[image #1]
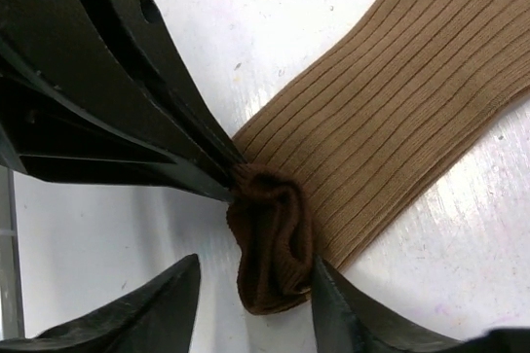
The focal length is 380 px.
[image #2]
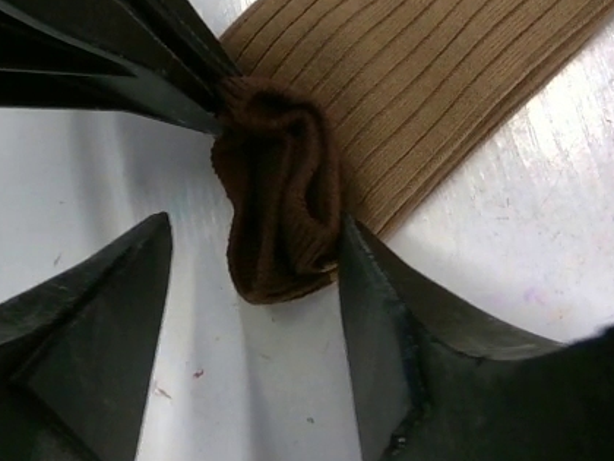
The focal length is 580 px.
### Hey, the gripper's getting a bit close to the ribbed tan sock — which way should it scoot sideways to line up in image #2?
right

